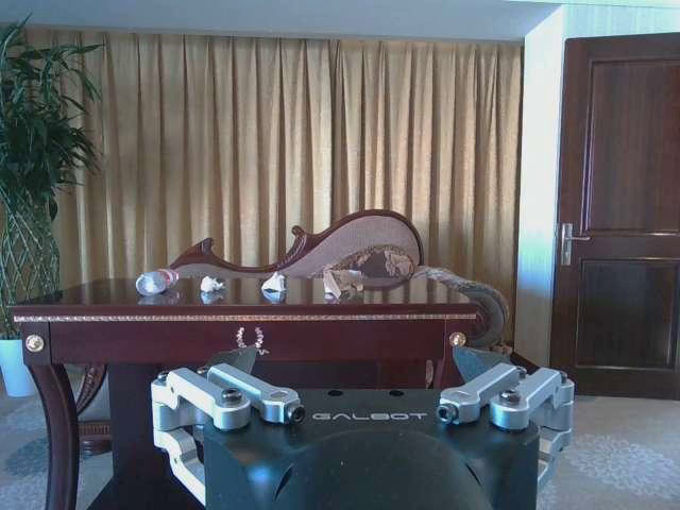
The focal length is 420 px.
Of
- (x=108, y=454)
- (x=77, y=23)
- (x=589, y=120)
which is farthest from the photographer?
(x=77, y=23)

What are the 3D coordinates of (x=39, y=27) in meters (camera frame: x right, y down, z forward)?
(-2.022, -1.581, 2.829)

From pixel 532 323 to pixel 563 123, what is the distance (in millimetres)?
1237

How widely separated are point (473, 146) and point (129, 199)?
2.667 meters

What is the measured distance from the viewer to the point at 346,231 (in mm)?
2664

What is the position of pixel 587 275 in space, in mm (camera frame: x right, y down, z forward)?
(1438, 104, 2359)

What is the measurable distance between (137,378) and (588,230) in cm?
238.1

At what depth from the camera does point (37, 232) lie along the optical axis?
95.48 inches

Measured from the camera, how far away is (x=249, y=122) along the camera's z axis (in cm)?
309.9

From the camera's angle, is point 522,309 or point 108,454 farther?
point 522,309

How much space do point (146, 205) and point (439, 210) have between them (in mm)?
2250

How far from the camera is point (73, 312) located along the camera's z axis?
1037 millimetres

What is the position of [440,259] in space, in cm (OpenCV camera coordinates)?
(83.8, 1.7, 331.9)

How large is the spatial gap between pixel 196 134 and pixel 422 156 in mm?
1727

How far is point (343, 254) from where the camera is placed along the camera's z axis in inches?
102.22

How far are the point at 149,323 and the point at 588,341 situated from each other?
2357 millimetres

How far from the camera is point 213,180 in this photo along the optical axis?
3.131m

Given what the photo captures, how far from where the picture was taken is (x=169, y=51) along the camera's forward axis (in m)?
3.021

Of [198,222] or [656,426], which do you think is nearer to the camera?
[656,426]

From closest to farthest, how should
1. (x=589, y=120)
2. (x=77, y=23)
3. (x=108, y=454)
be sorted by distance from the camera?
1. (x=108, y=454)
2. (x=589, y=120)
3. (x=77, y=23)

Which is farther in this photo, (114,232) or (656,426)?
(114,232)

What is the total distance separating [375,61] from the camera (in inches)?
124.00

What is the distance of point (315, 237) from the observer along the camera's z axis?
2694mm
